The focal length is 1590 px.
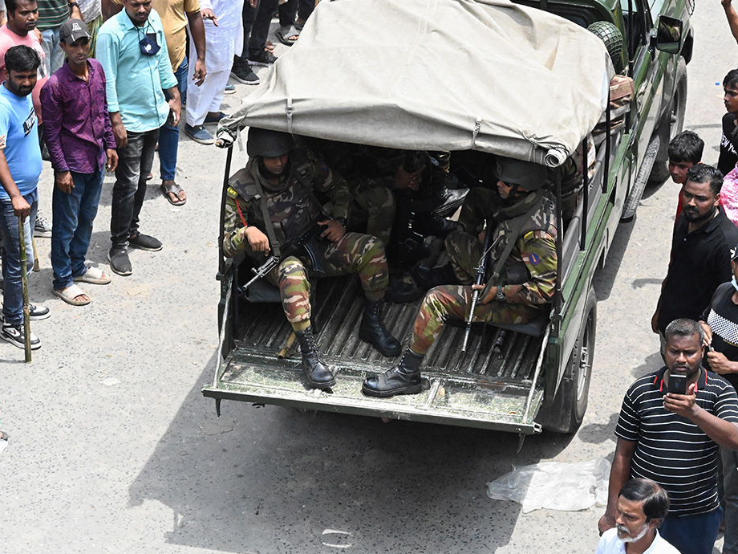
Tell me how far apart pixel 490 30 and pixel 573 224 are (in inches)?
47.6

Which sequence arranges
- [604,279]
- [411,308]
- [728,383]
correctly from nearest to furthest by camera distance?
[728,383] → [411,308] → [604,279]

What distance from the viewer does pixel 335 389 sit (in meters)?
8.62

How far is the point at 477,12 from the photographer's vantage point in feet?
30.3

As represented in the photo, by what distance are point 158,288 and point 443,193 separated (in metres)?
2.16

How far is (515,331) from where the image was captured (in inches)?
353

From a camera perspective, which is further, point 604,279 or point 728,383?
point 604,279

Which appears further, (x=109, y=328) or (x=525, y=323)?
(x=109, y=328)

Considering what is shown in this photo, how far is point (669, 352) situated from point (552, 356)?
133 centimetres

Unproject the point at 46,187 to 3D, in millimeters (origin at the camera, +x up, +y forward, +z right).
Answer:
(681, 12120, -2452)

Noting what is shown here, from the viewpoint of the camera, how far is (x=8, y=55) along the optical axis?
31.5 ft

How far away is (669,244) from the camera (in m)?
11.7

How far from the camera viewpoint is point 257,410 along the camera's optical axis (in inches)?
385

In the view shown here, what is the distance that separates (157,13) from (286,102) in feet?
11.3

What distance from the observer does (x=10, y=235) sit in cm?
998

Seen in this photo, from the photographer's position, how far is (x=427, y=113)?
8211 mm

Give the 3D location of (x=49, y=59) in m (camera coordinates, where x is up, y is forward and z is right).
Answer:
(1.69, 12.36, -2.48)

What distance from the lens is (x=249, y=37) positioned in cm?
1388

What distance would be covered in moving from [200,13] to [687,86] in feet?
13.6

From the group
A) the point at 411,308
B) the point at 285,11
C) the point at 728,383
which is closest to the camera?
the point at 728,383

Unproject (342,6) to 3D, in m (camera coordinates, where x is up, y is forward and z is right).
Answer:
(1.59, 9.34, -0.15)

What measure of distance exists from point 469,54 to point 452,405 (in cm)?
193

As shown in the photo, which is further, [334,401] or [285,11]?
[285,11]
